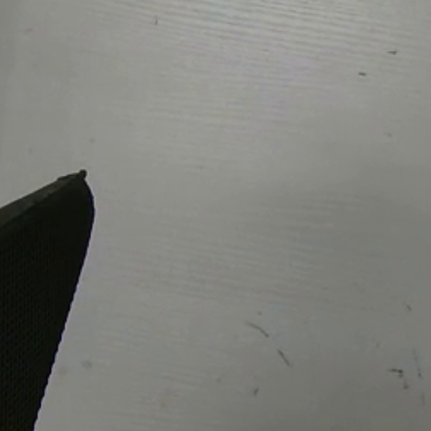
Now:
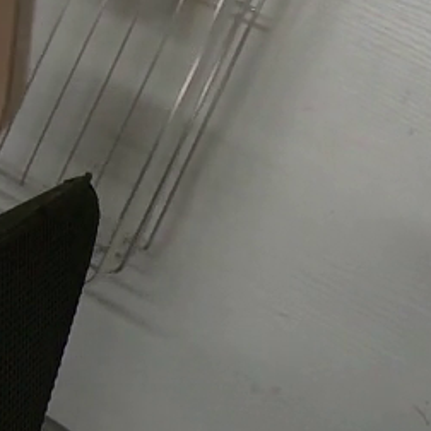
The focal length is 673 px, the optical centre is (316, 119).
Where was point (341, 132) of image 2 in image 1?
[74, 46]
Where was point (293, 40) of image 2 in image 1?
out of view
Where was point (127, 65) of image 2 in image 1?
out of view
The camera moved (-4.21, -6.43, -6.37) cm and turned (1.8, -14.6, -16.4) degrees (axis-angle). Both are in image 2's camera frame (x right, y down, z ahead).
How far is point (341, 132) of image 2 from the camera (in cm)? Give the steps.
In image 1: (74, 46)
Lens distortion: small
With the camera's turn undone = (74, 46) rotated by (-1.8, 14.6, 16.4) degrees = (279, 32)
Disparity in y = 32 - 132 = -100 px
Pixels from centre = 32 - 119 = -87 px
Depth = (focal length * move down - pixels from centre * move ahead) / disparity = (673 * (-6.43) - (-87) * (-6.37)) / (-100) = (-4327.39 - 554.19) / (-100) = -4881.58 / (-100) = 48.8 cm
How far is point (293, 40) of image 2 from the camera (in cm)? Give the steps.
In image 1: out of view, so can't triangulate
Estimated depth: about 50.2 cm
